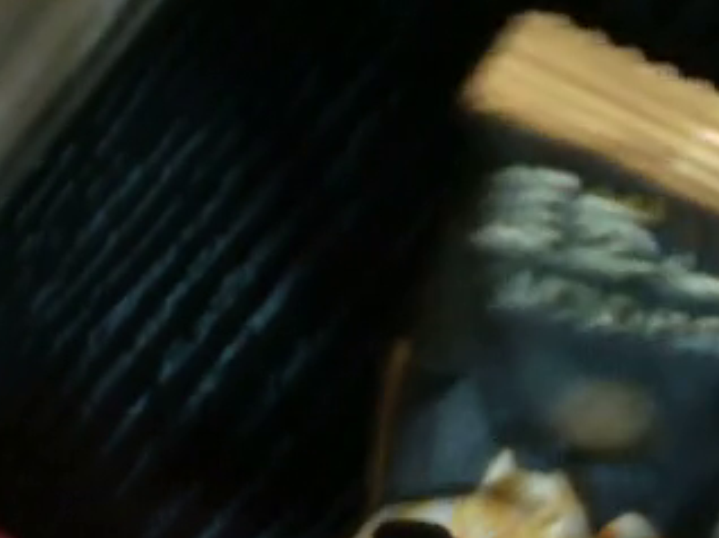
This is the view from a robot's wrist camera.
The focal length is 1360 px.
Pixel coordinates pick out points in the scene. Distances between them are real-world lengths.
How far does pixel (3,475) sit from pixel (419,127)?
6.1 centimeters
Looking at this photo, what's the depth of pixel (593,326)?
11.9 centimeters
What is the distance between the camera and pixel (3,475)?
15.0 centimeters
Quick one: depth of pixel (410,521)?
12.2 centimeters
